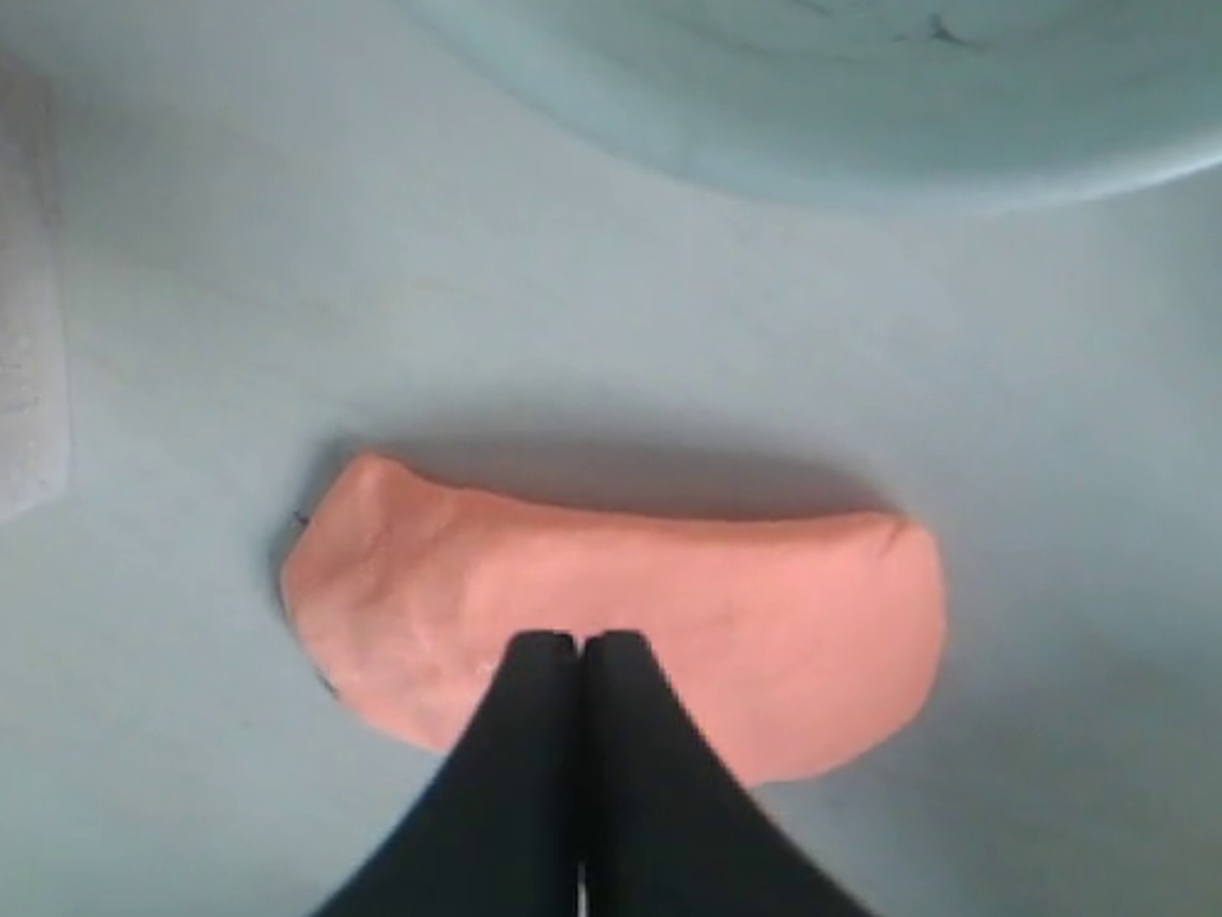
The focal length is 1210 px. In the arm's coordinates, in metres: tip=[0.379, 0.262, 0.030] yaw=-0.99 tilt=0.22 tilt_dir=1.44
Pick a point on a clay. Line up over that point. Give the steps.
Clay: at (768, 591)
Where the gripper would land: (627, 580)
Gap right in the picture ≈ 0.017 m
Gap up in the picture ≈ -0.001 m
Picture right, in the arm's axes = (cos(yaw), sin(yaw)) = (cos(-0.99), sin(-0.99)) = (0.549, -0.836)
Picture up, in the arm's axes = (-sin(yaw), cos(yaw)) = (0.836, 0.549)
Move = gap right × picture right + gap up × picture up = 0.017 × (0.549, -0.836) + (-0.001) × (0.836, 0.549) = (0.008, -0.015) m
Goal = tip + move = (0.379, 0.262) + (0.008, -0.015) = (0.387, 0.247) m
Length of the move = √(0.008² + (-0.015)²) = 0.017 m
Lined up already (within 0.02 m)? 0.017 < 0.02, so yes
